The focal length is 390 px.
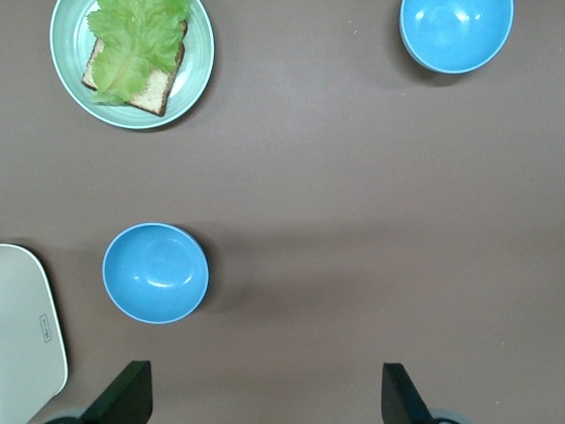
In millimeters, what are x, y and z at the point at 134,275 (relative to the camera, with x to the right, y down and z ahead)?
(-201, 86, 534)

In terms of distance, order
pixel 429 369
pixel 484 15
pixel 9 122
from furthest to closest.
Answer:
1. pixel 429 369
2. pixel 9 122
3. pixel 484 15

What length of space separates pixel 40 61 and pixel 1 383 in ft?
1.291

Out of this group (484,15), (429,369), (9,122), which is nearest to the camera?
(484,15)

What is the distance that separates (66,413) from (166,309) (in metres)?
0.259

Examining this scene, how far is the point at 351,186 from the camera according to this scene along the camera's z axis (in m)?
0.538

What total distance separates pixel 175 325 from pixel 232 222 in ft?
0.579

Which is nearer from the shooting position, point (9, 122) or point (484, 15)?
point (484, 15)

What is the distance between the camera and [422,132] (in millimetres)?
526

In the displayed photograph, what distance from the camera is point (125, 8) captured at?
0.467m

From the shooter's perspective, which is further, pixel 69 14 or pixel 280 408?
pixel 280 408

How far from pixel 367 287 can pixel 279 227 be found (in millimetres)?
154

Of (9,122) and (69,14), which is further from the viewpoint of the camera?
(9,122)

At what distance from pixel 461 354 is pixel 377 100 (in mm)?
395

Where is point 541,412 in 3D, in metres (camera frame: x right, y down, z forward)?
(0.406, 0.314, 0.587)

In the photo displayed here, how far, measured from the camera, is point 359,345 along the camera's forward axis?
22.54 inches

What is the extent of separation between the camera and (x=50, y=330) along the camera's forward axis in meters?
0.540

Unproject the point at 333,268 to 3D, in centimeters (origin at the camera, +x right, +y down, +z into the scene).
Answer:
(7.3, 8.0, 55.5)

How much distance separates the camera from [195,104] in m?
0.524

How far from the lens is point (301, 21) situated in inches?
19.99

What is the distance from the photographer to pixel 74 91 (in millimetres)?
499

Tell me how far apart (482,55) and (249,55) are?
0.291m

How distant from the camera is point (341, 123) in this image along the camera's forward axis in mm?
525
